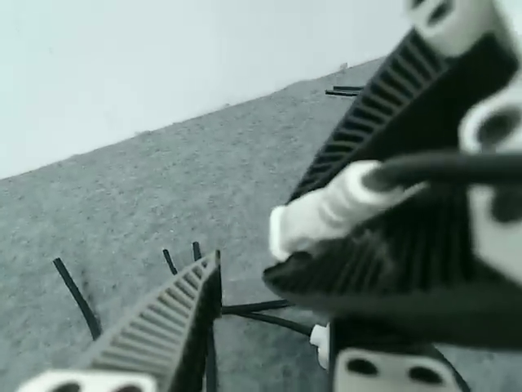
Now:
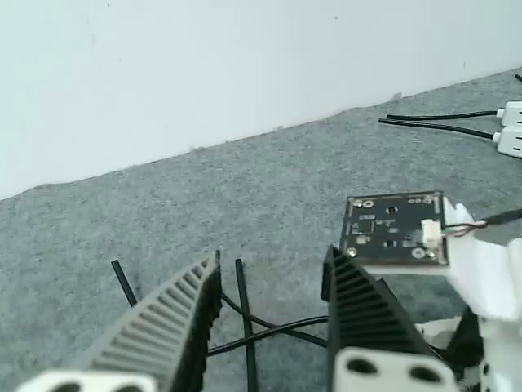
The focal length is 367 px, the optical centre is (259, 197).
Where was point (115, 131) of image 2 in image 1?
[49, 119]
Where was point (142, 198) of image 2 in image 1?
[85, 189]
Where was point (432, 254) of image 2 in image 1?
moved
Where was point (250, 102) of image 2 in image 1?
[194, 80]
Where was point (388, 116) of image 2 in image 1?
[335, 87]
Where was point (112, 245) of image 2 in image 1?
[55, 241]
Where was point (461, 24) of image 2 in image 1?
out of view
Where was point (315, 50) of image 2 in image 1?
[256, 22]
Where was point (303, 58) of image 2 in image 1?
[245, 31]
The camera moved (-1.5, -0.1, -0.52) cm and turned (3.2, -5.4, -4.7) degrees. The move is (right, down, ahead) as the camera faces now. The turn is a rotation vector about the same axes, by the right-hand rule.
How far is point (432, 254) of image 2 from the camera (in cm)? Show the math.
Match in image 1: it moved, so can't triangulate
Depth ≈ 14.1 cm
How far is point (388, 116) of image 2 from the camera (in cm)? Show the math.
Match in image 1: (335, 87)
Lens distortion: small
Without the rotation = (335, 87) rotated by (-3.2, 5.4, 4.7) degrees = (379, 115)
Shift in x = 379 − 388 = -9 px, too small to triangulate
Depth ≈ 51.6 cm
